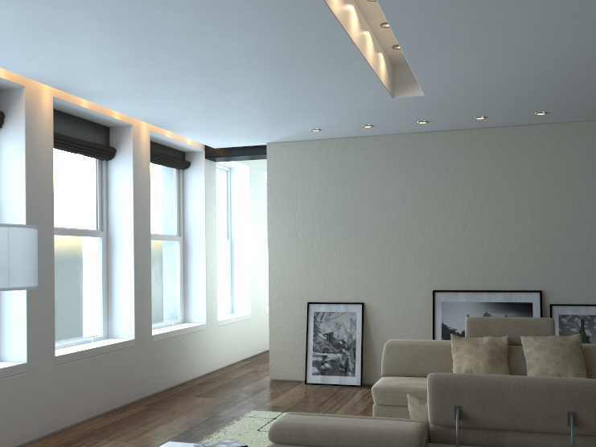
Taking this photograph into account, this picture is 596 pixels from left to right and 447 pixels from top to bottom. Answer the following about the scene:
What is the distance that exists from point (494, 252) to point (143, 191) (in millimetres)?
4024

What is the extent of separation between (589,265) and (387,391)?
10.1 ft

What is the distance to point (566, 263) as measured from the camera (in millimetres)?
8032

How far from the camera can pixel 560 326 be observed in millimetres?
7963

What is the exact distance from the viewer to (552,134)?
8143 mm

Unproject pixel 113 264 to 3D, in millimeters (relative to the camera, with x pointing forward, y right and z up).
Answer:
(7705, -2027, -453)

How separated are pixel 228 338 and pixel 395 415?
4.37 meters

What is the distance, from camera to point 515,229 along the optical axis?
26.9ft

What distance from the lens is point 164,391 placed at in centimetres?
813

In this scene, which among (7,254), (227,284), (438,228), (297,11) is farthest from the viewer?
(227,284)

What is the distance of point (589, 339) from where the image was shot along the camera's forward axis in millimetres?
7857

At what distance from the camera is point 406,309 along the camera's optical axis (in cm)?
849

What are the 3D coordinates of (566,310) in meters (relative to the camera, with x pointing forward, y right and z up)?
(7.98, 2.94, -0.96)

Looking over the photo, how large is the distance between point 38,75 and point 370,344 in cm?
494

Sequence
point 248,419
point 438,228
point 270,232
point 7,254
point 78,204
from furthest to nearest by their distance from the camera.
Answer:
1. point 270,232
2. point 438,228
3. point 78,204
4. point 248,419
5. point 7,254

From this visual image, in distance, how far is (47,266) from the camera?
6141mm

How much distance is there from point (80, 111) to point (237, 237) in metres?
4.71

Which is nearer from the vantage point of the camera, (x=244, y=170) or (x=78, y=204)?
(x=78, y=204)

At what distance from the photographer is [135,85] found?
19.7ft

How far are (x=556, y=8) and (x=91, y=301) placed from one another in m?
5.21

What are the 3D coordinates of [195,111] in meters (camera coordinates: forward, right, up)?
(7.08, -1.01, 1.11)

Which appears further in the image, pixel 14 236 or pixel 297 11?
pixel 297 11

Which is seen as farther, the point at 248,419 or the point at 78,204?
the point at 78,204
